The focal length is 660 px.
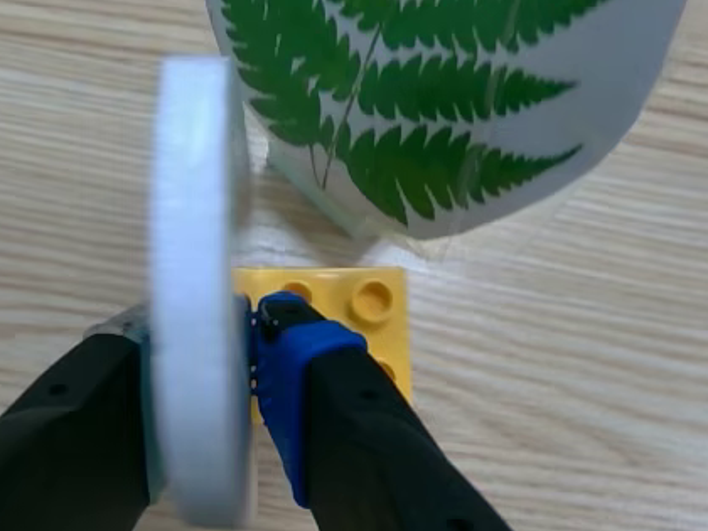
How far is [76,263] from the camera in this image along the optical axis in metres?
0.164

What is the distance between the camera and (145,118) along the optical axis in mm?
177

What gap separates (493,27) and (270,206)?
8.8cm

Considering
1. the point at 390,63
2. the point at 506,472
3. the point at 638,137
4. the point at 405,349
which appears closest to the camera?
the point at 390,63

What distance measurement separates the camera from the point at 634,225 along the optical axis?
190 mm

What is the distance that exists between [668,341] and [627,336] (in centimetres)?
1.1

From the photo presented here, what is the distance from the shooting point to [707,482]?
0.570 feet

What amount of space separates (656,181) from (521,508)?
3.89 inches

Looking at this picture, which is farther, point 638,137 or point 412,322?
point 638,137

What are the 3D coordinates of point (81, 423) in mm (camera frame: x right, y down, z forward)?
(-36, 21, 83)

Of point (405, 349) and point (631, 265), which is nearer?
point (405, 349)

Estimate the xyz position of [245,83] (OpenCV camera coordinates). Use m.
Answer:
(-0.024, -0.039, 0.143)

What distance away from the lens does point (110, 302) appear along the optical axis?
163 millimetres

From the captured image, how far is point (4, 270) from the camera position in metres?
0.161

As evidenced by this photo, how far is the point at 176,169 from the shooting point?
0.280ft

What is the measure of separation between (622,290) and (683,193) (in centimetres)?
3.5

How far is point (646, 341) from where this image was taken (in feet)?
0.595

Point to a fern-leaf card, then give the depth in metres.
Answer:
(452, 53), 0.108 metres
